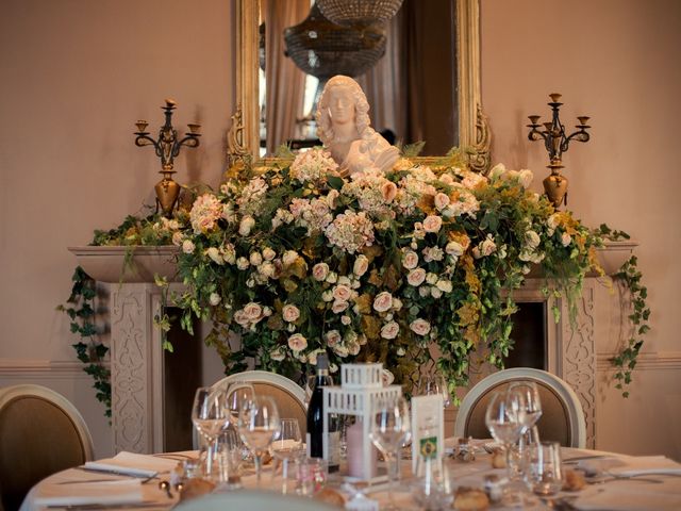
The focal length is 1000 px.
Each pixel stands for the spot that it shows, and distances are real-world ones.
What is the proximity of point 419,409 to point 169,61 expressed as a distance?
123 inches

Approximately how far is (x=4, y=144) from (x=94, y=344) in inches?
41.7

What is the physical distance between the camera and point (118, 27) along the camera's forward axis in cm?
486

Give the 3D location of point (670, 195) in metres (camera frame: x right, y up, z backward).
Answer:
(1.61, 0.29, -4.89)

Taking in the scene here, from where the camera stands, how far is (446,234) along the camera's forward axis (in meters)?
3.71

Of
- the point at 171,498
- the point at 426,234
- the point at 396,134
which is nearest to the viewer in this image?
the point at 171,498

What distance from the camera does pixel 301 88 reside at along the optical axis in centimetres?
480

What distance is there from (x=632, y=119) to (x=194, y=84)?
7.03 feet

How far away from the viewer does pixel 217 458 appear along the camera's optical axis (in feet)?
7.38

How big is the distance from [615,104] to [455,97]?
801 millimetres

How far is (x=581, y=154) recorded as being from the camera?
16.0 ft

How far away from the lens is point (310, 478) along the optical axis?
2.02 metres

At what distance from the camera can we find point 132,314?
4.37 metres

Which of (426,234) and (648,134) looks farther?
(648,134)

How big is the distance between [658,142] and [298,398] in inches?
103

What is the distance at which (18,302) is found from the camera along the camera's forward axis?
4.81m

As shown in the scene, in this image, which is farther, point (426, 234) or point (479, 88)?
point (479, 88)

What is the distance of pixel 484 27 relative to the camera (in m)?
4.86

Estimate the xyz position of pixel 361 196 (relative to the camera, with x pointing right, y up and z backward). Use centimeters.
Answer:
(8, 22, -365)

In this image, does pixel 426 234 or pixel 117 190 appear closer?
pixel 426 234

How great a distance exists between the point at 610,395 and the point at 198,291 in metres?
2.13

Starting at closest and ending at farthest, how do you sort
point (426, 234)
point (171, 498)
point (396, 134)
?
point (171, 498) < point (426, 234) < point (396, 134)

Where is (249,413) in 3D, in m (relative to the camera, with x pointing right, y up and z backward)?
(-0.20, -0.34, -2.17)
